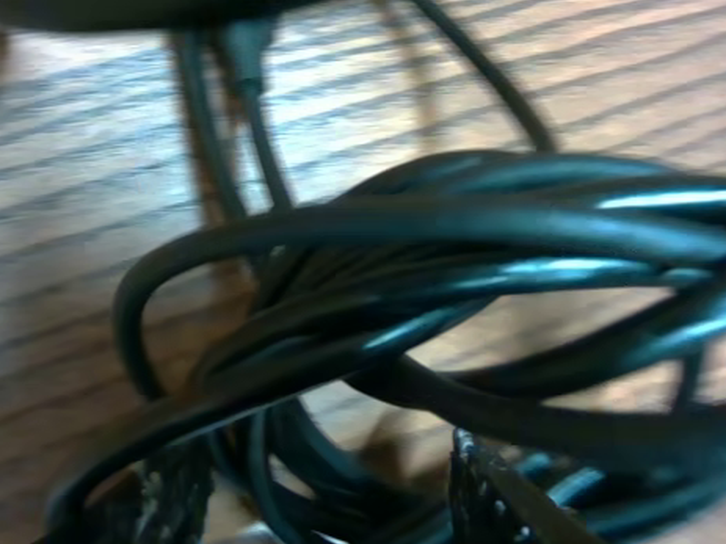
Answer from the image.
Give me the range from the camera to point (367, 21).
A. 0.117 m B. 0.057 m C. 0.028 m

A

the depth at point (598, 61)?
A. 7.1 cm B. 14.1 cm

B

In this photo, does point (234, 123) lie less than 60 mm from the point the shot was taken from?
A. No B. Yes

A

